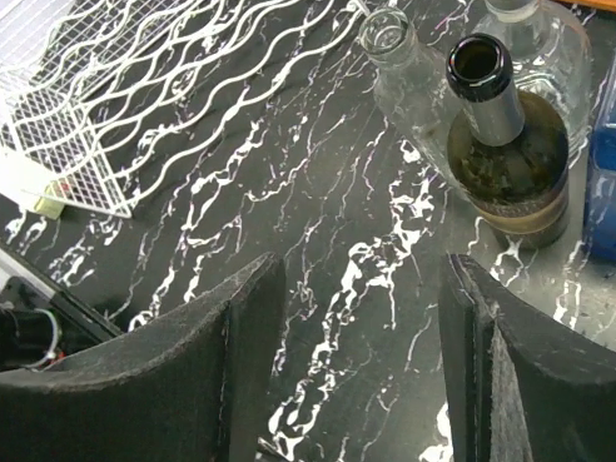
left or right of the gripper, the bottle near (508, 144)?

right

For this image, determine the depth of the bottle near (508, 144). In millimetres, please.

around 298 mm

